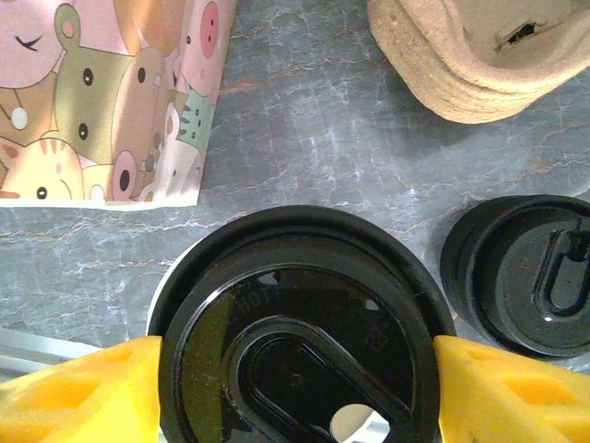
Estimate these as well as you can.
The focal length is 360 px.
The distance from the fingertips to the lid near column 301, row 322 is 0.5 in.
